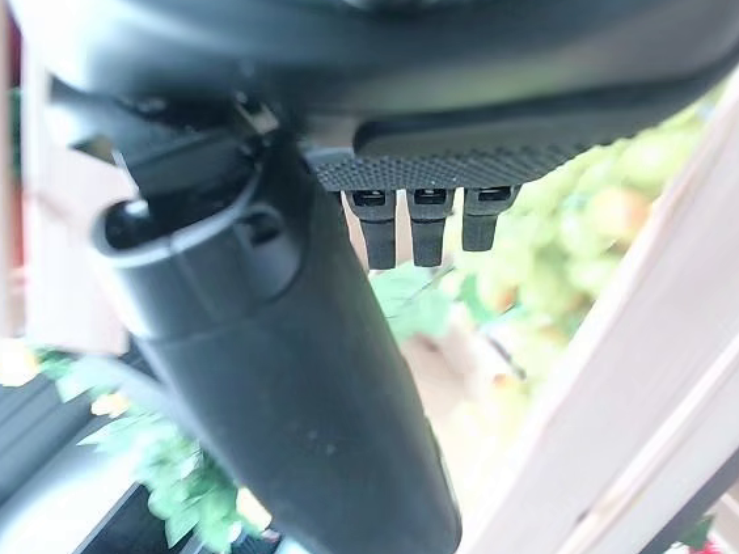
Question: Guess how far pixel (684, 481) is from the lens. In cm, please. Round it.
Answer: 16

Question: how far away is pixel (319, 341) from the camera in this shot
In cm, please. Round it.
Answer: 6

Question: Estimate how far from the lens pixel (243, 72) is. In cm, please. Round it.
Answer: 4

Question: Does the camera see pixel (418, 461) from a shorter distance than pixel (585, 389)? Yes or no?
Answer: yes

